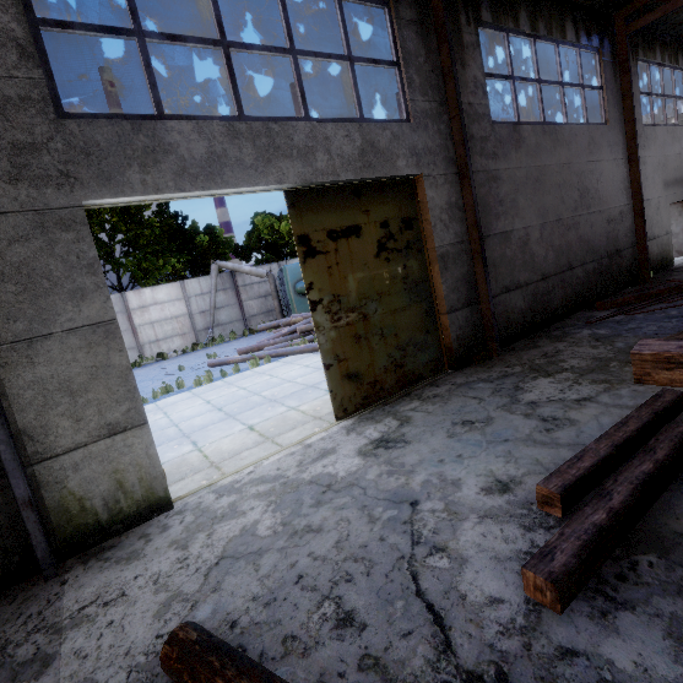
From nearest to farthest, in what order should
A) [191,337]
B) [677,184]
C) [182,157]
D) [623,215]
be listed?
[182,157] < [623,215] < [677,184] < [191,337]

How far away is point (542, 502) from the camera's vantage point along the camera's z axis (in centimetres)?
369

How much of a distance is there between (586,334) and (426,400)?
4.38 meters

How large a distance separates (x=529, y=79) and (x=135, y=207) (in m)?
19.5

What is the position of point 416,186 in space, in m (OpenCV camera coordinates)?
(1.42, -2.96, 7.44)

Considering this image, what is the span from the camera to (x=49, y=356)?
4227mm

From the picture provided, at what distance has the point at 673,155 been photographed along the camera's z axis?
14178mm

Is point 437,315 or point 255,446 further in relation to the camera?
point 437,315

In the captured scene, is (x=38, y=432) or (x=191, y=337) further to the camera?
(x=191, y=337)

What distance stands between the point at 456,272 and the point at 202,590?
6.70 meters

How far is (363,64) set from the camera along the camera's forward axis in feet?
21.6

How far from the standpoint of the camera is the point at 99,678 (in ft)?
9.55

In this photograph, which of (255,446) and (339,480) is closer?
(339,480)

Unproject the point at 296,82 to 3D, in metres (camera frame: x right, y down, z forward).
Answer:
(-0.70, -3.99, 5.88)

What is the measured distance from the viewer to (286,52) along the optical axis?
18.8 ft

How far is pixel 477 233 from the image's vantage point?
7.94m

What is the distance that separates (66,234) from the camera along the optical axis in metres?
4.26

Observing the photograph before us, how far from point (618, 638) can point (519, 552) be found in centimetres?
82

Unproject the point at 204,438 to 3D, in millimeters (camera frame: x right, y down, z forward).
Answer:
(-2672, 1861, 7581)

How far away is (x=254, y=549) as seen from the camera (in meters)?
3.96

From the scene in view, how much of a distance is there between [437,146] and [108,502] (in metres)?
7.85

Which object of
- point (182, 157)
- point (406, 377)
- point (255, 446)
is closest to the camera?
point (182, 157)

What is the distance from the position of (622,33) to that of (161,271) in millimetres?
22573
